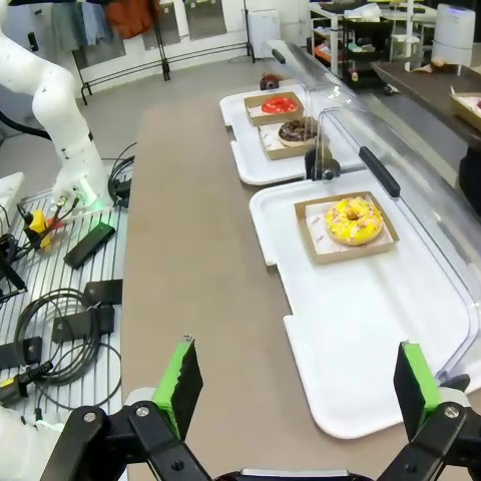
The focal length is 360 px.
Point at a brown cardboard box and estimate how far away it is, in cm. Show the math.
Position in the image: (354, 253)
Endpoints: (302, 235), (388, 218)
Size in pixels = sqrt((388 - 302)**2 + (235 - 218)**2) = 88 px
Actual size ~ 14.5 cm
Depth = focal length * actual size / size in pixels = 360 * 14.5 / 88 = 59.3 cm
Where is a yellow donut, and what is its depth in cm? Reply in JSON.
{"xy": [354, 220], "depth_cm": 57.5}
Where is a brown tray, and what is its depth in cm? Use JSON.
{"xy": [427, 92], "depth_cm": 63.9}
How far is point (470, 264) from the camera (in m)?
0.31
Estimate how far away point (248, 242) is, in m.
0.61
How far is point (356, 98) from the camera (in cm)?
60.6
